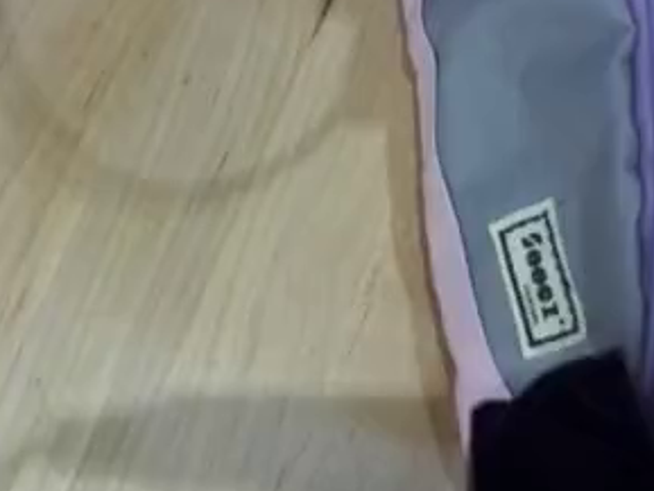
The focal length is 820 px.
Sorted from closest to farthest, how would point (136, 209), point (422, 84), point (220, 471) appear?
1. point (422, 84)
2. point (220, 471)
3. point (136, 209)

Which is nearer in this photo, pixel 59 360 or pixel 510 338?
pixel 510 338

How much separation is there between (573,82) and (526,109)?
0.55 inches

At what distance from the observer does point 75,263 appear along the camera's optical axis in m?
0.278

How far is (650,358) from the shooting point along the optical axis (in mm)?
172

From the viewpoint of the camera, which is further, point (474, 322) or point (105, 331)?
point (105, 331)

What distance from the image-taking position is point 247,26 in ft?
0.992

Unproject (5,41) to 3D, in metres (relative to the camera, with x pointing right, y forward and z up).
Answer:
(-0.106, 0.302, 0.067)

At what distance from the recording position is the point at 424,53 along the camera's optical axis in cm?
23.0

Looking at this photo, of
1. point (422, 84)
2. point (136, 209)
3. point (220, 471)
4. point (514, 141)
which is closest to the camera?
point (514, 141)

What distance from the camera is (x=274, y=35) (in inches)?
11.85

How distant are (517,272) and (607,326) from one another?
36mm

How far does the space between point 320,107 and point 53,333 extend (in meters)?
0.114

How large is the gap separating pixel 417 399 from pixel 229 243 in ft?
0.262

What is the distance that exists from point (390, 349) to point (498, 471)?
12.6cm

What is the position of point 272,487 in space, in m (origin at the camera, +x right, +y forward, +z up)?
(-0.016, 0.254, -0.075)

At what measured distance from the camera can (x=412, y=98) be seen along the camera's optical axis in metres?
0.293

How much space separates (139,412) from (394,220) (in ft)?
0.334

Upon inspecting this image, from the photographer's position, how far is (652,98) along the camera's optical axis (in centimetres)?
18.0

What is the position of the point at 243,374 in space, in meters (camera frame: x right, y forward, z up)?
(-0.026, 0.265, -0.041)

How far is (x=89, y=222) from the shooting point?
28.2 cm

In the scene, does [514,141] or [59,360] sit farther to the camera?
[59,360]

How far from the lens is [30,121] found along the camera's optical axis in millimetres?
293
